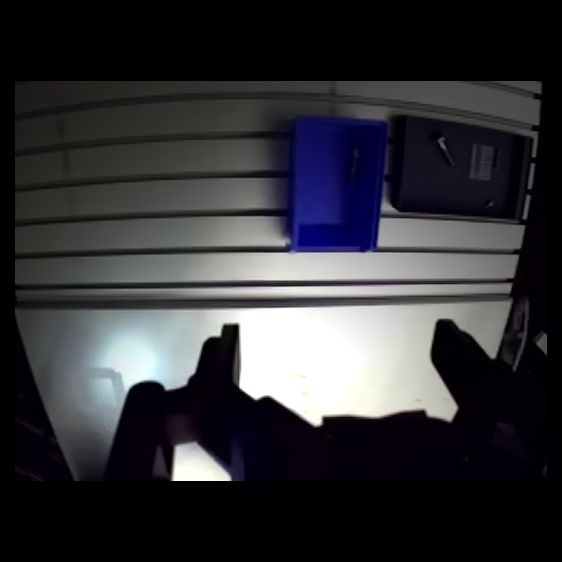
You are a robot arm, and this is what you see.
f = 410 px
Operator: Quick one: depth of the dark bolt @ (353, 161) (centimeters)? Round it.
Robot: roughly 49 centimetres
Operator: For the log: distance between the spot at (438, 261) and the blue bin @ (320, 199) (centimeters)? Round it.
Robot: roughly 20 centimetres
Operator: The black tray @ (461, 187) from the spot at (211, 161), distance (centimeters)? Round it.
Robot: roughly 34 centimetres
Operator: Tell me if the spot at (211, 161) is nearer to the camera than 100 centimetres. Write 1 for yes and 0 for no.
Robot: 1
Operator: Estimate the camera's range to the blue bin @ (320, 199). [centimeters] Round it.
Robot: roughly 52 centimetres
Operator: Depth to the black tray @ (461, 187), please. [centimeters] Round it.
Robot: roughly 52 centimetres
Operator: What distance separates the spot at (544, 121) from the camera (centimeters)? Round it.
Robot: roughly 138 centimetres
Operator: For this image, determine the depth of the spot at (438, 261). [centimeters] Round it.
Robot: roughly 57 centimetres
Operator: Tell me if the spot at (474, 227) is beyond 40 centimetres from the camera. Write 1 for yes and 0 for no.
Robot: 1
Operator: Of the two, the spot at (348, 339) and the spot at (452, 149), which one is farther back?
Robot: the spot at (348, 339)
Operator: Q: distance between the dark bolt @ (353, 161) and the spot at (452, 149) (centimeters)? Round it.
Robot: roughly 15 centimetres
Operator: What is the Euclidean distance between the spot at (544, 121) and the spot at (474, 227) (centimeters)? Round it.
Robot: roughly 133 centimetres
